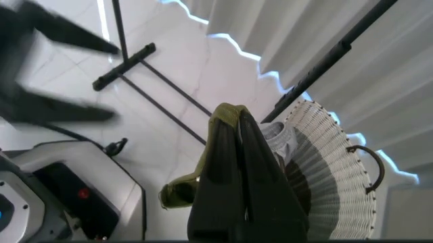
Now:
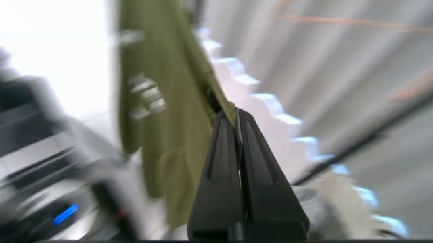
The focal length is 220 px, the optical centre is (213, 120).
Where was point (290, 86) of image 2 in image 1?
[244, 20]
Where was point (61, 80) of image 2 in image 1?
out of view
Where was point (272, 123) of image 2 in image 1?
[232, 64]
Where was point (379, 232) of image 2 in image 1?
[348, 149]
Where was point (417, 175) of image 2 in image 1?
[374, 88]
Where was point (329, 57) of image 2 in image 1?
out of view
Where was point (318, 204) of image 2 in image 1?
[289, 136]
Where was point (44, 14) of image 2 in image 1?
out of view
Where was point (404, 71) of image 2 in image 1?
out of view
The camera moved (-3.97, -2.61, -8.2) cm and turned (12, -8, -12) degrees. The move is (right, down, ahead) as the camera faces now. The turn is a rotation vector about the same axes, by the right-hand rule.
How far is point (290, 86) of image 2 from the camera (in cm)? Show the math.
In image 1: (244, 20)
Lens distortion: small
With the camera's turn undone = (244, 20) rotated by (-12, 8, 12) degrees = (288, 80)
Parallax in y = 80 - 86 = -6 px, too small to triangulate
Estimated depth ≈ 134.5 cm
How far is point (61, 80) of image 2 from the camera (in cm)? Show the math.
In image 1: out of view, so can't triangulate
Estimated depth ≈ 122.6 cm
